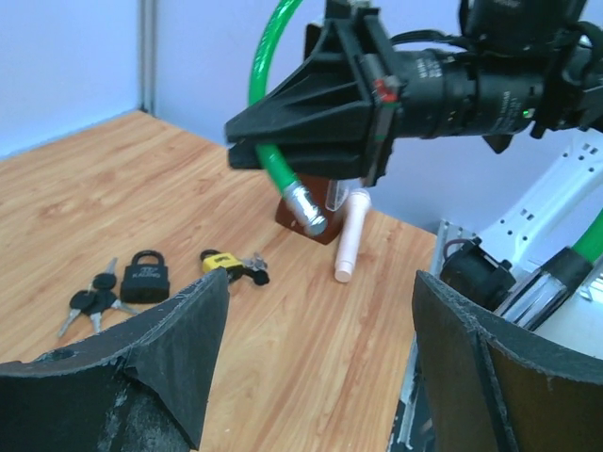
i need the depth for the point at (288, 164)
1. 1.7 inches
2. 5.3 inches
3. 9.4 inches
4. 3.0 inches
3

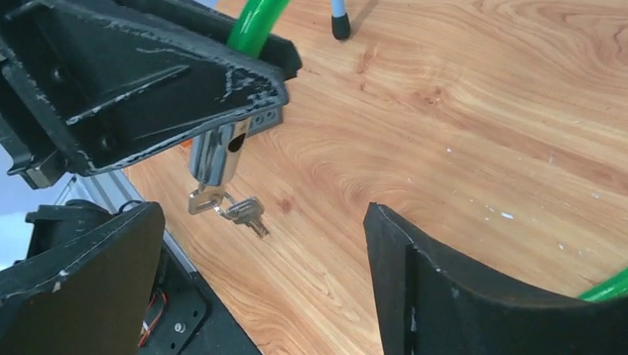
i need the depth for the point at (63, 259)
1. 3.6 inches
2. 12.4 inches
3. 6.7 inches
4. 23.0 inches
1

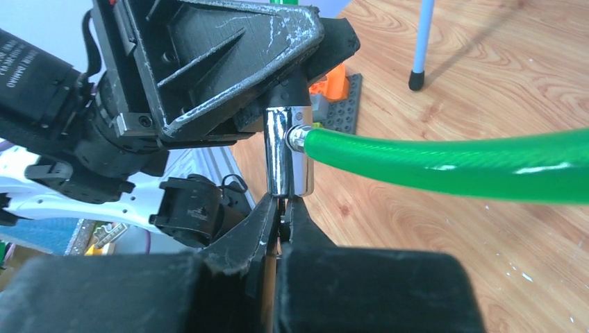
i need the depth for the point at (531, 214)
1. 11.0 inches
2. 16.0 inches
1

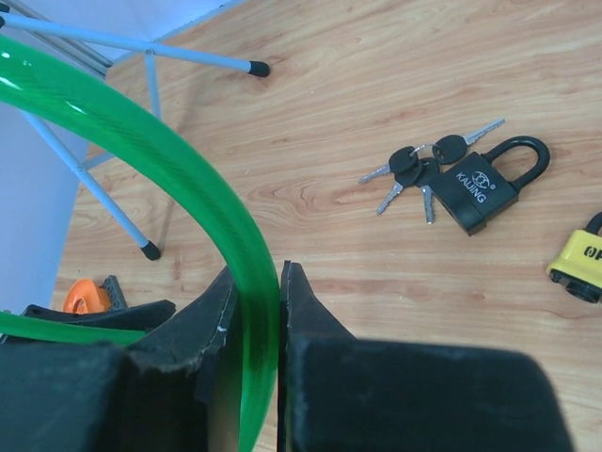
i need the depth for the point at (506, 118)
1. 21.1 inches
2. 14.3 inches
2

